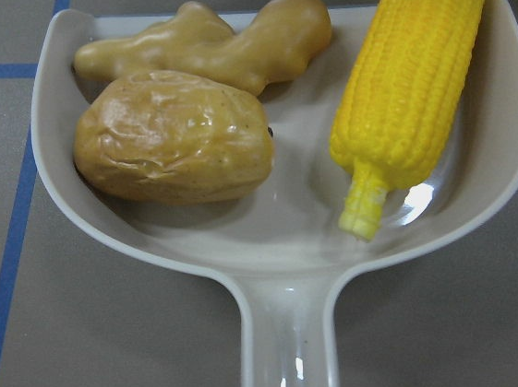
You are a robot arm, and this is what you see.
[request] If a flashlight at the potato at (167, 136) were aimed straight at the corn, which way across the photo would its beam point, left or right?
[reply] right
[request] Suppose two grippers wait at opposite side edges of the image. Which one, right or left, has the shorter reach to the corn?
[reply] right
[request] Suppose the ginger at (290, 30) stays put and the potato gets nudged away from it. Seen from the camera, does the potato slide right or left?
[reply] left
